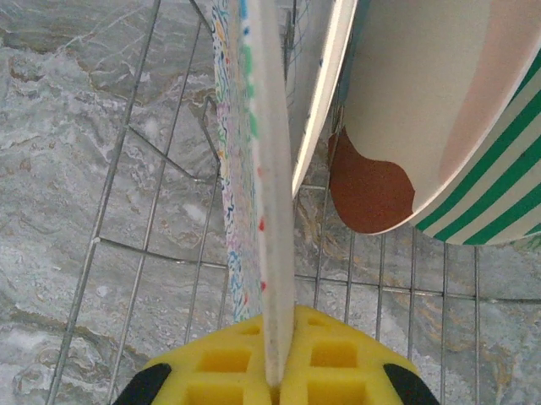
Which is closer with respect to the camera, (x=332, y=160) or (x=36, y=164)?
(x=332, y=160)

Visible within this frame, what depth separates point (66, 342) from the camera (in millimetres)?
194

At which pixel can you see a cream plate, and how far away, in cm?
(423, 84), 16.1 cm

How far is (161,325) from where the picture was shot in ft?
0.977

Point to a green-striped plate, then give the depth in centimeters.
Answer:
(499, 181), 17.6 centimeters

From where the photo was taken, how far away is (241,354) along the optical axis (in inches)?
2.78

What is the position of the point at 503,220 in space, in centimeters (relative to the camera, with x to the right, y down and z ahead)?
(11.8, 0.9, 16.7)

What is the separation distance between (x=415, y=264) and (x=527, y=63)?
0.223 m

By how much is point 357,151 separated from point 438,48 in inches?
3.88

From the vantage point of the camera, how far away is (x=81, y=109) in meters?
0.364

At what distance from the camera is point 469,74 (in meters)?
0.127

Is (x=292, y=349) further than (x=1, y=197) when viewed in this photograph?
No

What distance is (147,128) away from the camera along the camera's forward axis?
351 millimetres

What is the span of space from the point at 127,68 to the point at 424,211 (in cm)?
34.5

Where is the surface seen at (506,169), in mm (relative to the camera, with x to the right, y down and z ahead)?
(124, -18, 172)

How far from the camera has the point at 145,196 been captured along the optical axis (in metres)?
0.331

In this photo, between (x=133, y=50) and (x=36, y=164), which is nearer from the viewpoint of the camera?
(x=36, y=164)

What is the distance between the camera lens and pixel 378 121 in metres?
0.212

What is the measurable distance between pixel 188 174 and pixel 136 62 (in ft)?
0.515

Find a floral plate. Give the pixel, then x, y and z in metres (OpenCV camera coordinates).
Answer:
(267, 169), at (-0.001, -0.006, 0.058)
